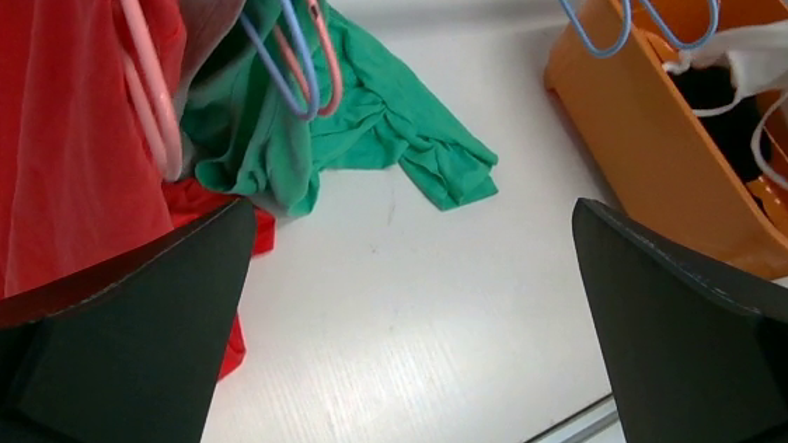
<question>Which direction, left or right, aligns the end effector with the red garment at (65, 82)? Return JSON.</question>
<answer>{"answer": "left"}</answer>
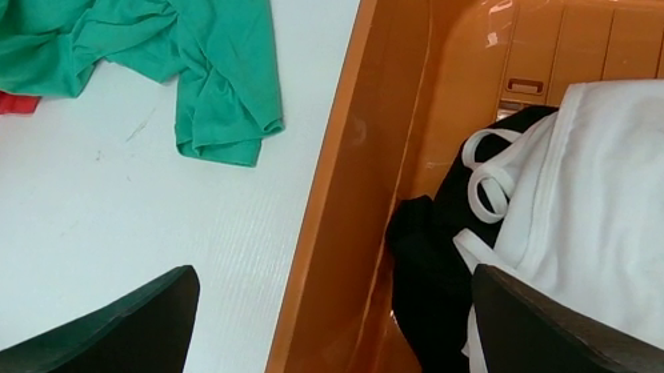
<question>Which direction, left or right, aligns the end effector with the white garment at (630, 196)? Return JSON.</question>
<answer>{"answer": "right"}</answer>
